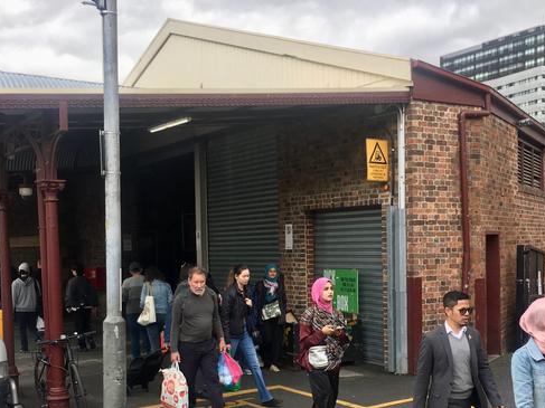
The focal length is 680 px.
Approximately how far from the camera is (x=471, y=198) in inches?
418

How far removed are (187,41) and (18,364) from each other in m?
8.31

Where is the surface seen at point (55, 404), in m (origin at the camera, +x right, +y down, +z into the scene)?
(-2.52, 2.33, 7.92)

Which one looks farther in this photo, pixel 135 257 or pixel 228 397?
pixel 135 257

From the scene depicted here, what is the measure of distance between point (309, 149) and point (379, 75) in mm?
1875

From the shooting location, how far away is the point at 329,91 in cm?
944

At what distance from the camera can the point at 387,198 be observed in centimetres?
1014

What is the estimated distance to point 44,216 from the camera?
840 cm

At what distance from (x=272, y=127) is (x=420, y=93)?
344 centimetres

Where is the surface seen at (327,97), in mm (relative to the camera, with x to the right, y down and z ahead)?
(760, -1473, 9352)

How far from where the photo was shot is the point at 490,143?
36.9 feet

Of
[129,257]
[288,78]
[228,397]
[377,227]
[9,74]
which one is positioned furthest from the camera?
[9,74]

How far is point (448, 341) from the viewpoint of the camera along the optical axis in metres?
4.73

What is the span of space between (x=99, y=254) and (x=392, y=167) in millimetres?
11305

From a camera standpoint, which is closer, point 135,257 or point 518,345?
point 518,345

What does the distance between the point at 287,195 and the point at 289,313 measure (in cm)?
225

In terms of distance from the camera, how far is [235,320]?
27.5 feet

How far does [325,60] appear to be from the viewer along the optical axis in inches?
461

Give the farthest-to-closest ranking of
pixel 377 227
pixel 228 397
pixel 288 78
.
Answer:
pixel 288 78
pixel 377 227
pixel 228 397

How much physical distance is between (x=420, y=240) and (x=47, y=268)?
5.17 meters

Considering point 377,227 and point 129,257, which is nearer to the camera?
point 377,227

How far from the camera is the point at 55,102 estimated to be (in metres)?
7.66

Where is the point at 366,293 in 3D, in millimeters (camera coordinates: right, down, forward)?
(1498, 1426, 10742)
